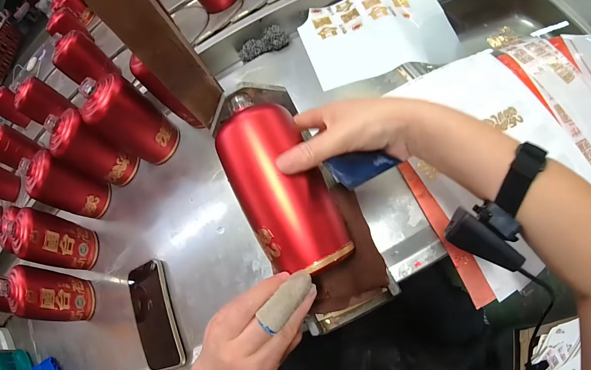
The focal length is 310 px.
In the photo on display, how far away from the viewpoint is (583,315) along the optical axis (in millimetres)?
148

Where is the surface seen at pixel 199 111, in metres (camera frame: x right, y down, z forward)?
(-0.105, -0.080, 0.322)

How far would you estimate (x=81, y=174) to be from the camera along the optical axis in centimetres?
41.2

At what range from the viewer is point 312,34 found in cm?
48.9

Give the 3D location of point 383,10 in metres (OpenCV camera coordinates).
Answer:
(0.137, -0.296, 0.447)

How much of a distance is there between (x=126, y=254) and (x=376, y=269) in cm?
38.9

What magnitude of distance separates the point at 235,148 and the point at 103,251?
0.361 m

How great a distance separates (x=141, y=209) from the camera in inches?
18.20

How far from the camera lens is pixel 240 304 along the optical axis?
22.8 centimetres

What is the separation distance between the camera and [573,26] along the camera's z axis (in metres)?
0.381

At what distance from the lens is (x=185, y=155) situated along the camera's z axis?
46.8 centimetres

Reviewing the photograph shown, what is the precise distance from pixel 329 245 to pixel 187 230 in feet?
0.761

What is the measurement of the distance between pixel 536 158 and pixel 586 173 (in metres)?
0.225

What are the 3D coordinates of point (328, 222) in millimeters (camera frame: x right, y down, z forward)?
(30, 33, 277)

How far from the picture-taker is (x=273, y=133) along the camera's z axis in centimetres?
28.5

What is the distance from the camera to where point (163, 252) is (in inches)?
16.44
